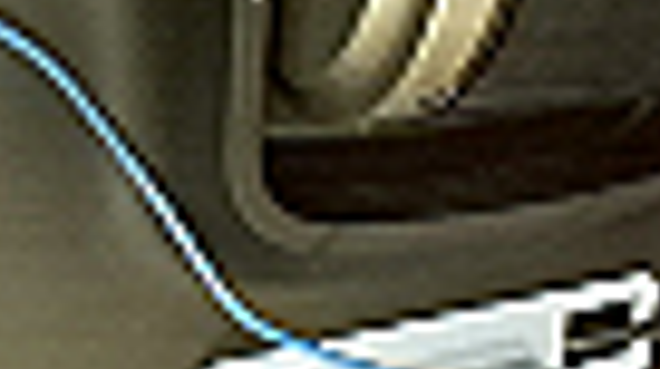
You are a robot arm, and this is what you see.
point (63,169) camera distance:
0.256 m
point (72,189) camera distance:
0.259 m
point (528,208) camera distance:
0.311 m
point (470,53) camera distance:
0.210 m
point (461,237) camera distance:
0.299 m
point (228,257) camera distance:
0.288 m
